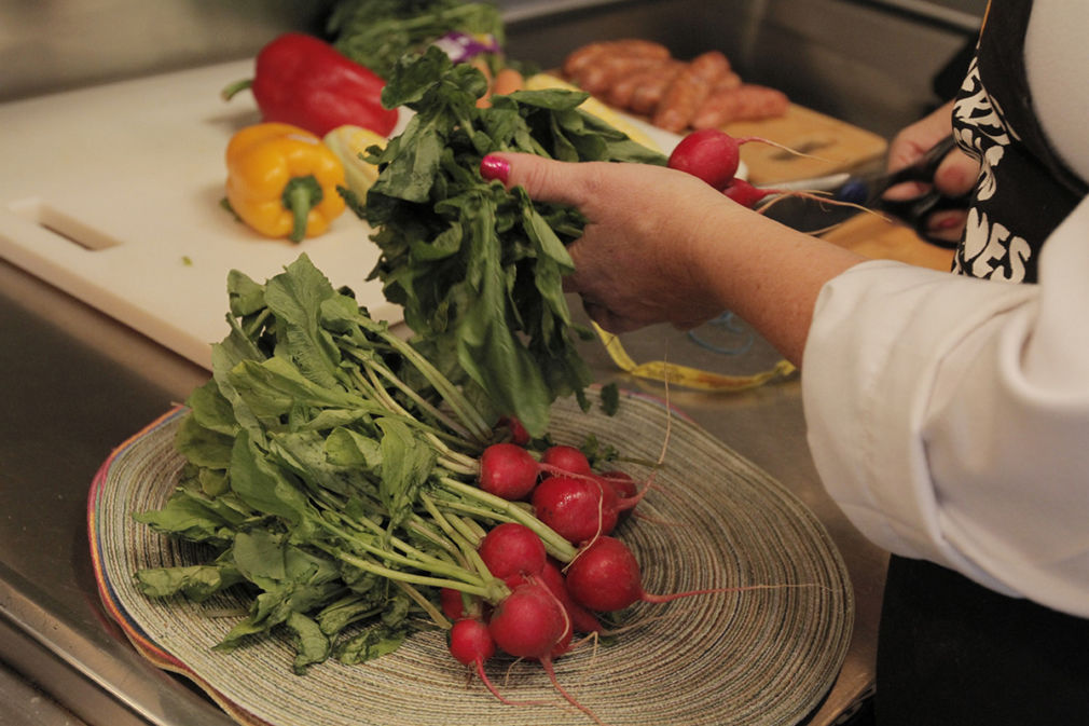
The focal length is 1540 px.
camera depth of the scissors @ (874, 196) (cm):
108.2
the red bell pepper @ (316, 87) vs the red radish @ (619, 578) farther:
red bell pepper
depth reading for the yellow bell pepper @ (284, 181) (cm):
113.4
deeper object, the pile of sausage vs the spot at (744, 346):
pile of sausage
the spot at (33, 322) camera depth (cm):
106.8
